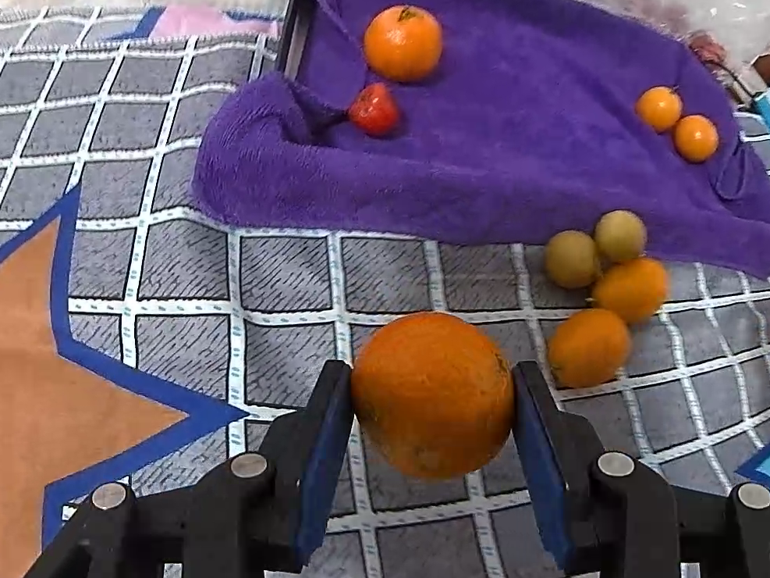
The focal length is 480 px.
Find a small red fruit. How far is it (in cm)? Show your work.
Position in the image: (373, 108)
Edges: (358, 93), (394, 129)
Apparent span = sqrt((394 - 358)^2 + (129 - 93)^2) = 51 px
Real span: about 2.4 cm
Depth = focal length * real span / apparent span = 480 * 2.4 / 51 = 22.6 cm
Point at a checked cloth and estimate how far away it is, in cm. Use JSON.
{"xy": [141, 256], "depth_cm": 16.0}
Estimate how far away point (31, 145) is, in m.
0.170
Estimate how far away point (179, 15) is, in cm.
24.1
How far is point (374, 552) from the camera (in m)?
0.133
